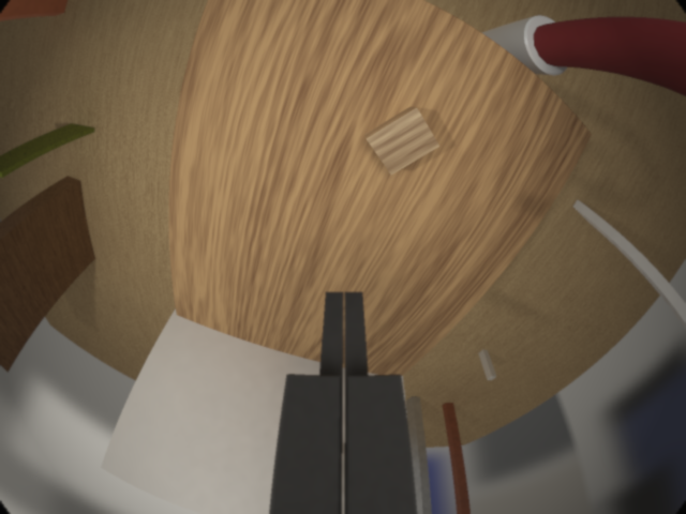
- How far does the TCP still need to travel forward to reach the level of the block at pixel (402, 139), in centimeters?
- 21.4cm.
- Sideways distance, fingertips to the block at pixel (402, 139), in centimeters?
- Right: 6.8cm.
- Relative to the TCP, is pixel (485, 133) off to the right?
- Yes.
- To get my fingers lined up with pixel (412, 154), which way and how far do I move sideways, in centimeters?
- Right: 8.1cm.
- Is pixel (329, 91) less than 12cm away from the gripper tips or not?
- No.
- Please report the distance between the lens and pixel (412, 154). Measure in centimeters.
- 29.1cm.
